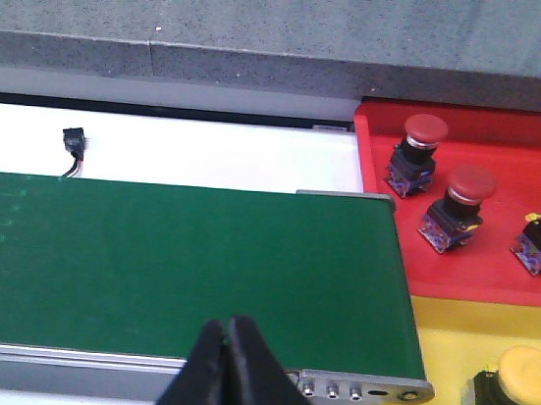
**Hey, quick one: is the yellow tray at (464, 333) or the red button cap at (427, 127) closer to the gripper's fingertips?
A: the red button cap
B: the yellow tray**
B

**From the yellow tray at (464, 333), is the dark red mushroom-head push button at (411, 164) down or up in the frame?
A: down
B: up**
B

**If the robot's other arm moved the dark red mushroom-head push button into line with this gripper, toward which side of the image would it move it?
A: left
B: right**
A

**Would the fingertips overshoot the level of the dark red mushroom-head push button were the gripper moved 6 inches forward along its axis?
A: Yes
B: No**
B

